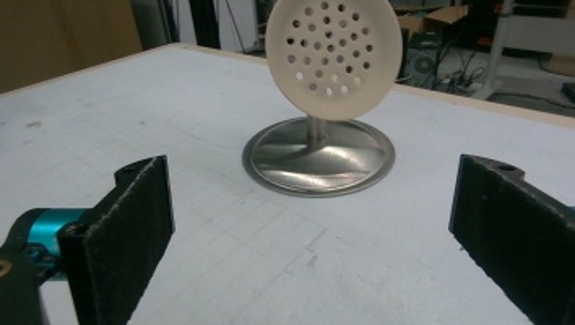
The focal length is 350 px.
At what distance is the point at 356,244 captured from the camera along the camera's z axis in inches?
9.58

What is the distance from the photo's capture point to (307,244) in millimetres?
246

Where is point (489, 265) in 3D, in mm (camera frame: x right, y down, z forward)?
(48, 25, 85)

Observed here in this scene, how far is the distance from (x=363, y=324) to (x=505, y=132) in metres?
0.266

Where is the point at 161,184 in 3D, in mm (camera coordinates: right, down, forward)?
(-34, 6, 94)

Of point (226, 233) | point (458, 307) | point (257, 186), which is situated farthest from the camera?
point (257, 186)

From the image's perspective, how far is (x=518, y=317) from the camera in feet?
0.632

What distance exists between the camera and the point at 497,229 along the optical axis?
8.2 cm

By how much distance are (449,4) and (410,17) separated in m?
0.815

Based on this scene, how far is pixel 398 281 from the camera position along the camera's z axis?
21.6 centimetres

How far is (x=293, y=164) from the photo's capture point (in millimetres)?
323

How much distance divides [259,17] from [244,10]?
396mm

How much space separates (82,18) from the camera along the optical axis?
1719 mm

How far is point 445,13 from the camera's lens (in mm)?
2481

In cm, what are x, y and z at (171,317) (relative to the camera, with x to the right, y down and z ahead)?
(-6.8, 9.1, 20.4)

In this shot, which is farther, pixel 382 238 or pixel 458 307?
pixel 382 238

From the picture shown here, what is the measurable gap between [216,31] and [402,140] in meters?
1.372

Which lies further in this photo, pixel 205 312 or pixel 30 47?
pixel 30 47

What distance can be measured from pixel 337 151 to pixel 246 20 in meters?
2.532

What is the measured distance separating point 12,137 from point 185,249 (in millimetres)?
341

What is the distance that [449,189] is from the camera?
28.7 centimetres

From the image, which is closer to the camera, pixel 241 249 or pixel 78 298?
pixel 78 298

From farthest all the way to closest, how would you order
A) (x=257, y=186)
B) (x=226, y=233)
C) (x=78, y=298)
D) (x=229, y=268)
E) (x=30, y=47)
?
(x=30, y=47), (x=257, y=186), (x=226, y=233), (x=229, y=268), (x=78, y=298)
